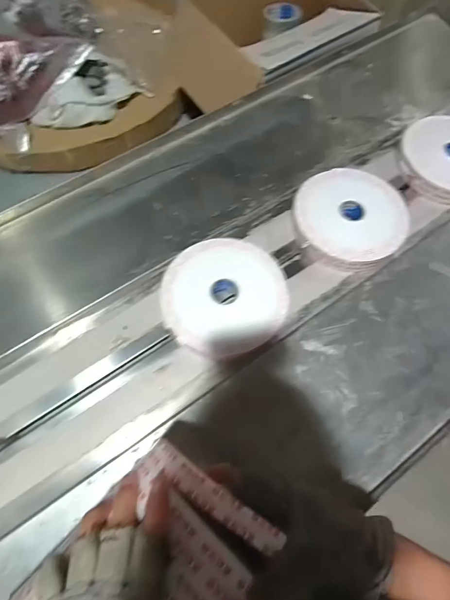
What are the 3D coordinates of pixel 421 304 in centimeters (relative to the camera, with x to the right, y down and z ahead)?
(28.9, 0.7, 52.5)

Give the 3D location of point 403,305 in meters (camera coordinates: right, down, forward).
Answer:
(0.262, 0.007, 0.523)

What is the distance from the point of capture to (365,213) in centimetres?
58.6

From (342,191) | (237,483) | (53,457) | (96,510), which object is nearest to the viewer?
(96,510)

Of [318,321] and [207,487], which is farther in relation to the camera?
[318,321]

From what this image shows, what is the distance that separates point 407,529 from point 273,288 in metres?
1.192

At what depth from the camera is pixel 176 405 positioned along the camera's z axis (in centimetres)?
49.0

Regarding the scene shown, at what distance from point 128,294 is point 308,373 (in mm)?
287

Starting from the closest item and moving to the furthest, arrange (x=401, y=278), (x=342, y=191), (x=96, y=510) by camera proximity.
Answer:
(x=96, y=510), (x=401, y=278), (x=342, y=191)

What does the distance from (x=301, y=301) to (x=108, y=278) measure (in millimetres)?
308

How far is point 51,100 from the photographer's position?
2.807 ft

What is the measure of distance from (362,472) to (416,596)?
0.569 feet

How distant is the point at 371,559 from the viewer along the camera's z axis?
26.9 centimetres

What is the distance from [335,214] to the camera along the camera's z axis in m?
0.587

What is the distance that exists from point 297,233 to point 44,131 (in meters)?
0.720

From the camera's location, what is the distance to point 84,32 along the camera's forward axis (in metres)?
0.930

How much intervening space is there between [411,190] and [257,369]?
44.1 centimetres

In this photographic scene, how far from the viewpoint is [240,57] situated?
0.620 m

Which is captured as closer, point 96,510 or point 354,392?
point 96,510

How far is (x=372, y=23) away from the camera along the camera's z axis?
0.707 metres

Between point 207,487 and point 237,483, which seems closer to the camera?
point 207,487

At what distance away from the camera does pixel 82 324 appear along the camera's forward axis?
52.3 centimetres

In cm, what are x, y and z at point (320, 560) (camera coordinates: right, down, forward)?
(6.8, 18.7, 25.5)
